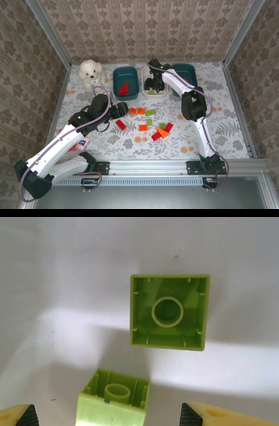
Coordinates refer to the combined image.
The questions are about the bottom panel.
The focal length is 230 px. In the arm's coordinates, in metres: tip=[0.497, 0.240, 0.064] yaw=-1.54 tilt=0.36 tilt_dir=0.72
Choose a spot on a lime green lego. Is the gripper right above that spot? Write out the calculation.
Lime green lego: at (113, 412)
Where the gripper would land: (115, 400)
Gap right in the picture ≈ 0.000 m
Gap up in the picture ≈ -0.005 m
Picture right, in the arm's axes = (cos(yaw), sin(yaw)) = (cos(-1.54), sin(-1.54)) = (0.031, -1.000)
Picture up, in the arm's axes = (-sin(yaw), cos(yaw)) = (1.000, 0.031)
Move = gap right · picture right + gap up · picture up = 0.000 · (0.031, -1.000) + (-0.005) · (1.000, 0.031) = (-0.005, 0.000) m
Target = tip + move = (0.497, 0.240) + (-0.005, 0.000) = (0.492, 0.240) m
Length of the move = √((-0.005)² + 0.000²) = 0.005 m
Lined up (within 0.02 m)? 0.005 < 0.02, so yes
